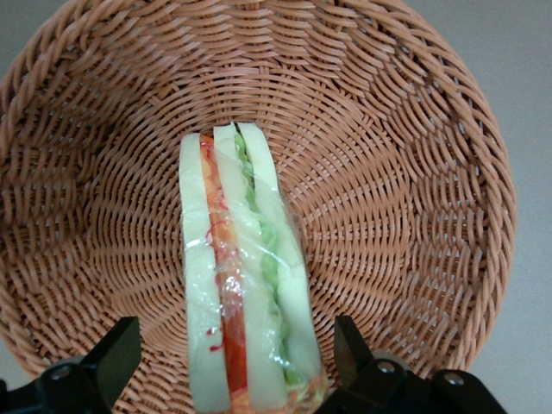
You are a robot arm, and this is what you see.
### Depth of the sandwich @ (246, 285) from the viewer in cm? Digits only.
12.6

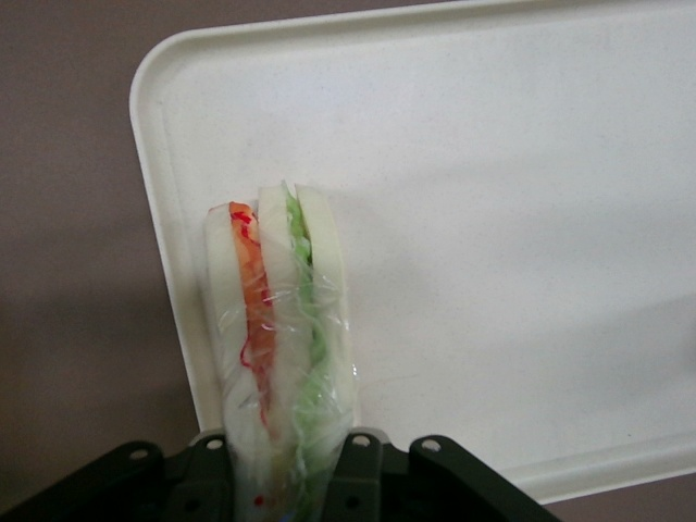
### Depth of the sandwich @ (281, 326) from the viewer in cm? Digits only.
13.2

